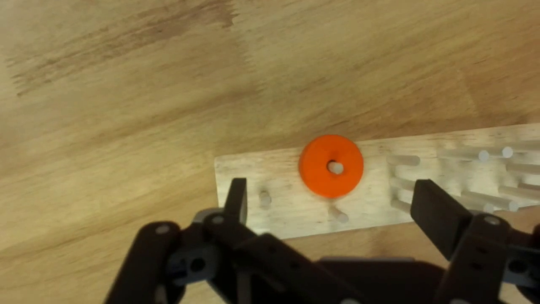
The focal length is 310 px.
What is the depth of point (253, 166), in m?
0.192
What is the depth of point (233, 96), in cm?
19.2
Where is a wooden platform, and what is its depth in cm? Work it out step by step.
Position in the image: (295, 218)
Opposite edges: (376, 139), (385, 224)
Span in pixels = sqrt((385 - 376)**2 + (224 - 139)**2) = 85 px
Real span ~ 5.6 cm
Depth = focal length * real span / span in pixels = 310 * 5.6 / 85 = 20.4 cm
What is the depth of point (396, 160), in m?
0.196
